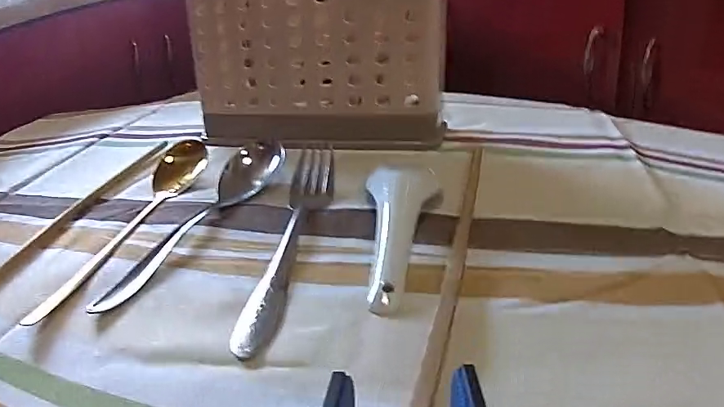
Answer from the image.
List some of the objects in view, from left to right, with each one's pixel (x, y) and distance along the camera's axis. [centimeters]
- gold spoon: [180, 167]; 28.6 cm
- silver spoon: [249, 170]; 27.5 cm
- silver fork: [312, 185]; 27.4 cm
- white ceramic spoon: [399, 195]; 23.0 cm

